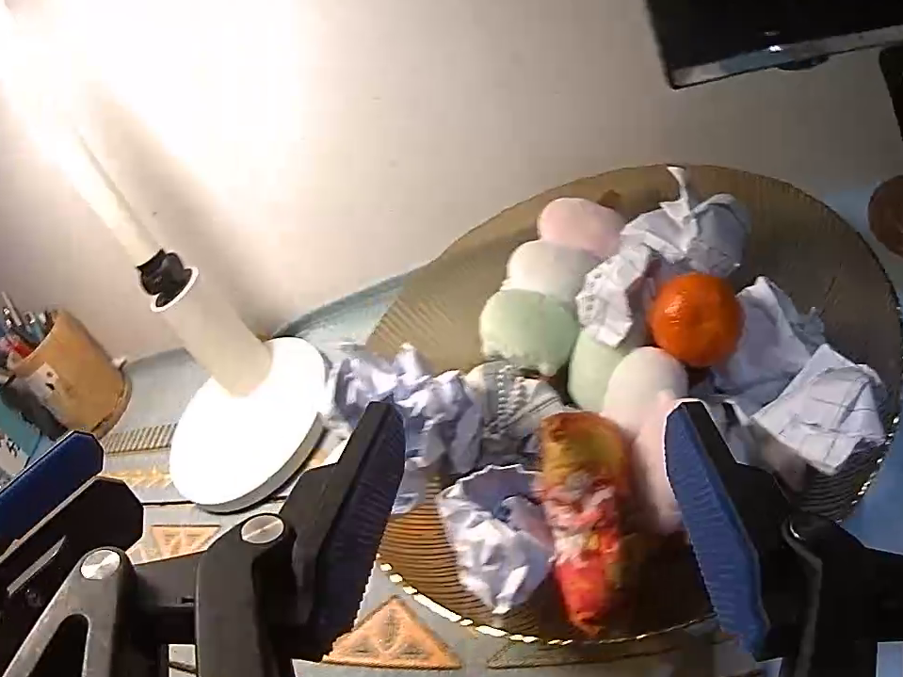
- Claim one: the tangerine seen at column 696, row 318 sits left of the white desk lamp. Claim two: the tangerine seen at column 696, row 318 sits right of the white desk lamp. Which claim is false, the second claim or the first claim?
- the first claim
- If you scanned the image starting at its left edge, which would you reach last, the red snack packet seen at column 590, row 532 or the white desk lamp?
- the red snack packet
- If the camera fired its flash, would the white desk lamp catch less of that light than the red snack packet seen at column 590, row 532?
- yes
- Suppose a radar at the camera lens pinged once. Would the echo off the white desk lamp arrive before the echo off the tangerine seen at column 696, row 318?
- no
